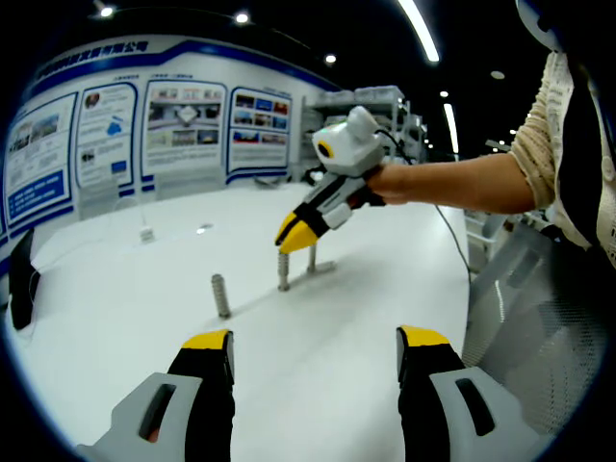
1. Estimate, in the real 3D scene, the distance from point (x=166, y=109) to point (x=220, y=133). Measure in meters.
approximately 0.718 meters
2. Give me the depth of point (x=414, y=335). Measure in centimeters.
approximately 8.9 centimeters
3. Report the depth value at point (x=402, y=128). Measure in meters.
approximately 2.340 meters
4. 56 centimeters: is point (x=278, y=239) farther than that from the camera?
nope
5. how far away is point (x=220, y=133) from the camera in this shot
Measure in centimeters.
approximately 190.2 centimeters
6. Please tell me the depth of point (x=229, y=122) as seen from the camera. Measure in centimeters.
approximately 192.7 centimeters
